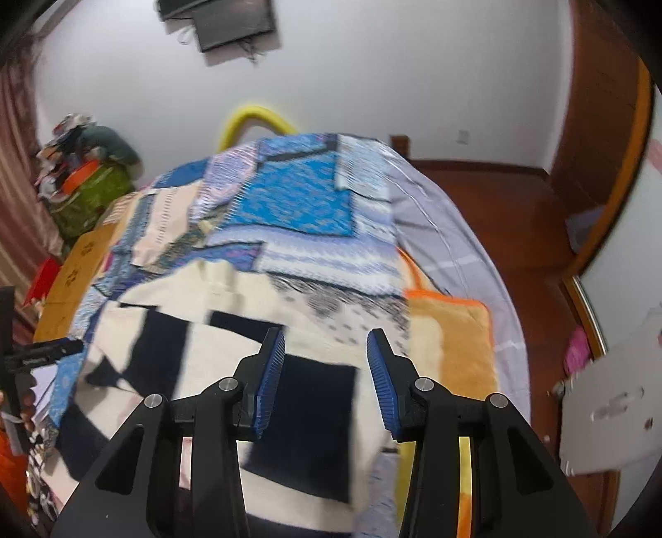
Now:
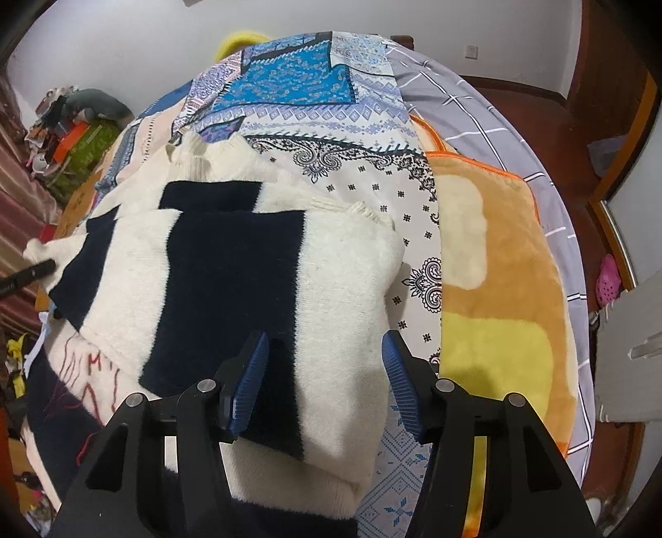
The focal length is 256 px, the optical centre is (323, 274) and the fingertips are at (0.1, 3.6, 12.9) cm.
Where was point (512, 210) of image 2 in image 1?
[466, 338]
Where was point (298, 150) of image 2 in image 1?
[309, 293]
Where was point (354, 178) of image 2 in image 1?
[350, 320]
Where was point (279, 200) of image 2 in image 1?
[298, 342]
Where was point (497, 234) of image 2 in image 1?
[450, 360]
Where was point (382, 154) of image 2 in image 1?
[372, 297]
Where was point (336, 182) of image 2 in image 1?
[337, 323]
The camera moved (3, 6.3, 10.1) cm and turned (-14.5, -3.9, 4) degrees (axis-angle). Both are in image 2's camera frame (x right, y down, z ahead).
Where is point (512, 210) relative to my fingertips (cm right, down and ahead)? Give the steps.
Same point in image 1: (466, 338)
Lens distortion: too large to triangulate
Depth: about 20.4 cm
Right of the camera: about 19.4 cm
Down from the camera: about -6.6 cm
From the fingertips = (right, down, depth) - fingertips = (19.4, -6.6, 20.4) - (0.1, 3.6, 12.9) = (19.3, -10.2, 7.5) cm
Would the fingertips close on that exact spot? no
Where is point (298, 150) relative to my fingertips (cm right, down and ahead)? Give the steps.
Same point in image 1: (309, 293)
Lens distortion: too large to triangulate
Depth: about 23.4 cm
Right of the camera: about -2.5 cm
Down from the camera: about -12.4 cm
From the fingertips = (right, down, depth) - fingertips = (-2.5, -12.4, 23.4) - (0.1, 3.6, 12.9) = (-2.6, -16.0, 10.5) cm
Would the fingertips close on that exact spot? no
